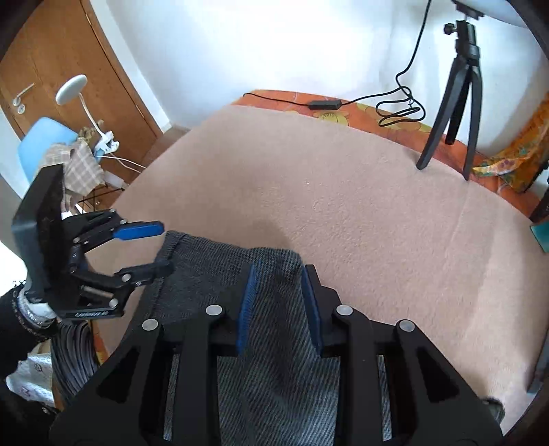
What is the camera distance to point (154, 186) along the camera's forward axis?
357 mm

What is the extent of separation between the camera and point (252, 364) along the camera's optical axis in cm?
13.7

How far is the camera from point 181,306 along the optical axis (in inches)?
7.38

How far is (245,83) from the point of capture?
52.5cm

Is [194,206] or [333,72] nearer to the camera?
[194,206]

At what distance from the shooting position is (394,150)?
0.834ft

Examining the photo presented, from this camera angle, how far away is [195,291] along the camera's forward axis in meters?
0.193

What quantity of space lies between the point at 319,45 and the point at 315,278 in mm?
407

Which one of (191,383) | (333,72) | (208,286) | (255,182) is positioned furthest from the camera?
(333,72)

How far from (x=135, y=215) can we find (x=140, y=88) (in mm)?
1367

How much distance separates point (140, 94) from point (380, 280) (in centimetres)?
169.0

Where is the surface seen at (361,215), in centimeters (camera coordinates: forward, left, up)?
(21.3, -9.2, 0.2)

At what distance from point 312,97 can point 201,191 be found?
30.5 centimetres

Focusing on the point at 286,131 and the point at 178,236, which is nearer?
the point at 178,236

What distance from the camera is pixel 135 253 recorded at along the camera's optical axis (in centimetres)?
26.8

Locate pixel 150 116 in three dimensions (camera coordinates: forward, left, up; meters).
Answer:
(1.253, 0.929, 0.749)

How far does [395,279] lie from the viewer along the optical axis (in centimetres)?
16.6

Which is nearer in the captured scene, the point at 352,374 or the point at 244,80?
the point at 352,374

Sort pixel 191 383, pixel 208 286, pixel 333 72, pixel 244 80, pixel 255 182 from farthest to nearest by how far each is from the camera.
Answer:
1. pixel 244 80
2. pixel 333 72
3. pixel 255 182
4. pixel 208 286
5. pixel 191 383

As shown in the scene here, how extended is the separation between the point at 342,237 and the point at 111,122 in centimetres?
151.9

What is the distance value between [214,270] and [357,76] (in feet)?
1.266

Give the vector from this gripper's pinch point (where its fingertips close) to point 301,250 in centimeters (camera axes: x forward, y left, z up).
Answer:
(8.0, -2.5, 0.4)

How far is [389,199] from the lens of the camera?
0.215m

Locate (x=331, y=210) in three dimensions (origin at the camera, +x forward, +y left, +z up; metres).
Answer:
(0.227, -0.062, 0.007)

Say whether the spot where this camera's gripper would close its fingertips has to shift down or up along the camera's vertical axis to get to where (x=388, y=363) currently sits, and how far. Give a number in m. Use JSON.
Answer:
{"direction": "down", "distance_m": 0.023}

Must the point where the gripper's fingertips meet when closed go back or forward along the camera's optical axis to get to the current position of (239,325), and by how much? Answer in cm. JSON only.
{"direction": "back", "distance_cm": 5.6}

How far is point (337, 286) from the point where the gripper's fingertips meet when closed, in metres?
0.079
